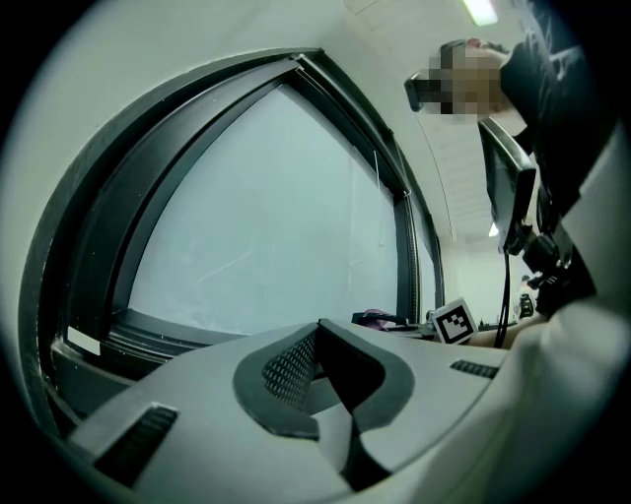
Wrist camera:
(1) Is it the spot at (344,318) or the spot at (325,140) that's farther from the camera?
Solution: the spot at (325,140)
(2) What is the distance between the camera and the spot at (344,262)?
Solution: 38.7 centimetres
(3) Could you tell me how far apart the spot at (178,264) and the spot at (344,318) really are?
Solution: 34.8 centimetres
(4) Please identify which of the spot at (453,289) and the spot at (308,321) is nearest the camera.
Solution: the spot at (308,321)
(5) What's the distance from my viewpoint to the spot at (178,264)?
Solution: 15.1 centimetres
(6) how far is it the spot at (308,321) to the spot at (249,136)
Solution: 39.6 centimetres
